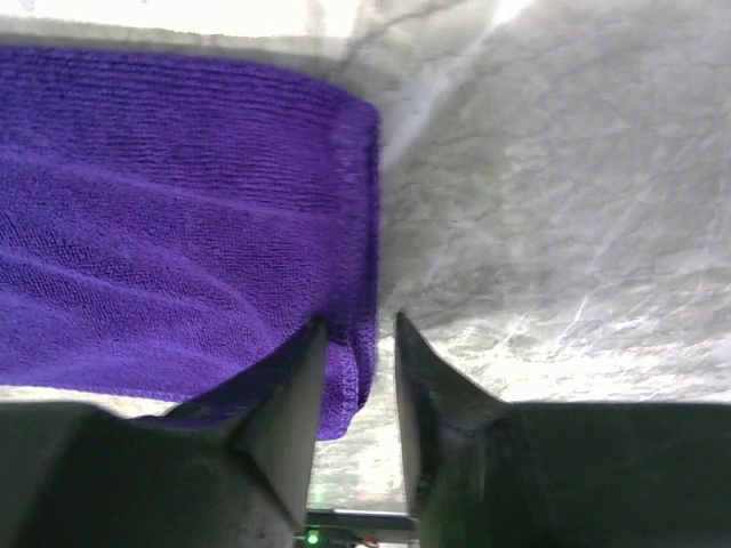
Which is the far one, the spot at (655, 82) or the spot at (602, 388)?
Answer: The spot at (602, 388), by depth.
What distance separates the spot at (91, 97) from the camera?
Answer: Approximately 3.7 in.
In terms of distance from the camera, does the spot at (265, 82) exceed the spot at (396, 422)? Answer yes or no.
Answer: No
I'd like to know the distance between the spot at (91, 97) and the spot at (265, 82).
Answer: I get 1.5 in.
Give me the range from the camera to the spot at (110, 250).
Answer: 5.2 in from the camera.
